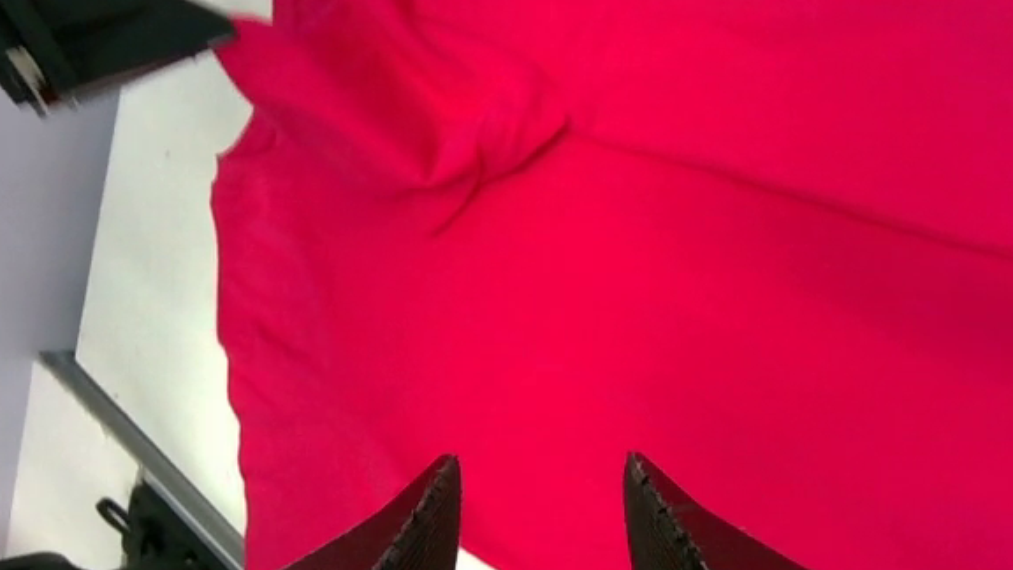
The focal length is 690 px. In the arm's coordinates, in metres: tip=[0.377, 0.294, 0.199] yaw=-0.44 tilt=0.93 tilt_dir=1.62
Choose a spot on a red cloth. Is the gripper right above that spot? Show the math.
Red cloth: pixel (737, 208)
Going straight down, the gripper lands at: (772, 377)
Gap right in the image ~ -0.017 m
Gap up in the image ~ 0.075 m
Image right, in the arm's axes = (cos(yaw), sin(yaw)) = (cos(-0.44), sin(-0.44)) = (0.905, -0.426)
Image up, in the arm's axes = (-sin(yaw), cos(yaw)) = (0.426, 0.905)
Move = gap right * image right + gap up * image up = -0.017 * (0.905, -0.426) + 0.075 * (0.426, 0.905) = (0.017, 0.075) m
Target = tip + move = (0.377, 0.294) + (0.017, 0.075) = (0.394, 0.369) m
Length of the move = sqrt(0.017**2 + 0.075**2) = 0.077 m
Lined up (within 0.02 m)? 0.077 >= 0.02, so no
